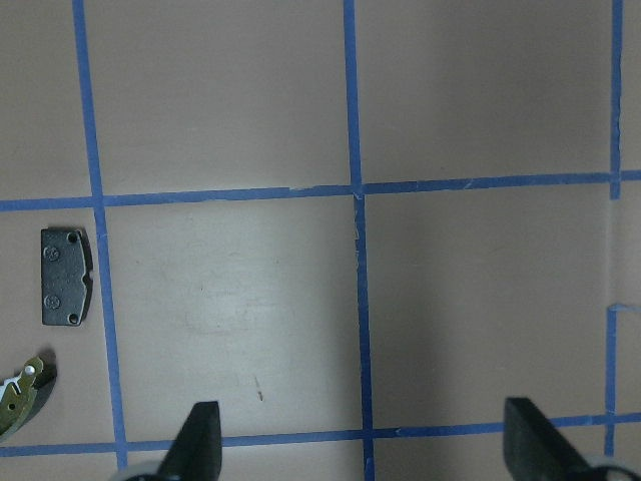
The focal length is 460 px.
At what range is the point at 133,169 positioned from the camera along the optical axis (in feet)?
1.40

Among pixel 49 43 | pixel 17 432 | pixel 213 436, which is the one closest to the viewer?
pixel 213 436

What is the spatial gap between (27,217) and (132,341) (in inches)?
5.90

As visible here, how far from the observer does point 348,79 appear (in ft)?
1.39

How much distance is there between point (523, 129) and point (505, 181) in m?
0.05

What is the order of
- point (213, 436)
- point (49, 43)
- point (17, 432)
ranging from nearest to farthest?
point (213, 436), point (49, 43), point (17, 432)

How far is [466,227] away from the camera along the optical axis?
1.438 ft

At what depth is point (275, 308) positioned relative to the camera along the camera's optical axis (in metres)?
0.44

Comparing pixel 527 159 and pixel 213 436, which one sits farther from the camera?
pixel 527 159

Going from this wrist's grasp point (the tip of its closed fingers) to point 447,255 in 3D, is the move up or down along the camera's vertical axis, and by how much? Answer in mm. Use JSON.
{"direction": "up", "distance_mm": 45}

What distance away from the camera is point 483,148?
1.413 ft

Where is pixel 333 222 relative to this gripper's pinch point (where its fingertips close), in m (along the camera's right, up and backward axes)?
(-0.003, 0.076, -0.275)

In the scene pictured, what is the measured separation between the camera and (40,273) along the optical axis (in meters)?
0.43

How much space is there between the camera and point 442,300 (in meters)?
0.45

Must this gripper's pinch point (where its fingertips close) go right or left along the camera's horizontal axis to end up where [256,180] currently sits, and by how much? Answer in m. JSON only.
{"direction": "left", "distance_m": 0.074}

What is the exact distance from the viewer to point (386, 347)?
0.45 m

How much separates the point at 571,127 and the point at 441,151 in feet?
0.40

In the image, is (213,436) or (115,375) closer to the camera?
(213,436)

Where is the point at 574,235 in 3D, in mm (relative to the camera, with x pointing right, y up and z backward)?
(239, 6, -441)

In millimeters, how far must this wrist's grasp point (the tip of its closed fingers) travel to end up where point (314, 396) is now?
308

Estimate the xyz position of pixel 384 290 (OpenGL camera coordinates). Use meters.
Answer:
(0.058, -0.046, -0.443)

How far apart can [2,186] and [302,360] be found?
322mm

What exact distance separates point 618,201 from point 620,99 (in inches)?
3.72

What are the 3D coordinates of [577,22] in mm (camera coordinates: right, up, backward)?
(231, 200, -420)

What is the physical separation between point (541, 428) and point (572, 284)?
371 millimetres

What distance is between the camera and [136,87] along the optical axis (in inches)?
16.52

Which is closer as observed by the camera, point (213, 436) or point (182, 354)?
point (213, 436)
